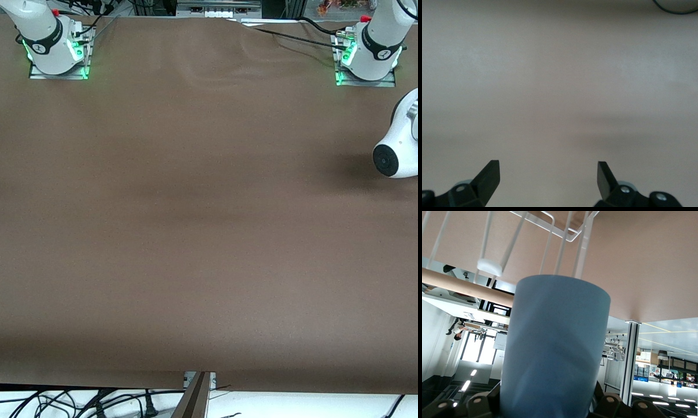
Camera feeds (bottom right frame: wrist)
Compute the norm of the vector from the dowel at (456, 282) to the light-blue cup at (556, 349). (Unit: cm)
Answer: around 13.0cm
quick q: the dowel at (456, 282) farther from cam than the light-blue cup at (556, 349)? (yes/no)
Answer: yes
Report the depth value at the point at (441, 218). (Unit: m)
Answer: around 0.327m
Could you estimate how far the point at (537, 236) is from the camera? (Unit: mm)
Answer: around 321mm
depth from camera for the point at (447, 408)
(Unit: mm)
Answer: around 97mm
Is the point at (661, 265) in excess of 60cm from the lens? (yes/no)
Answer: no
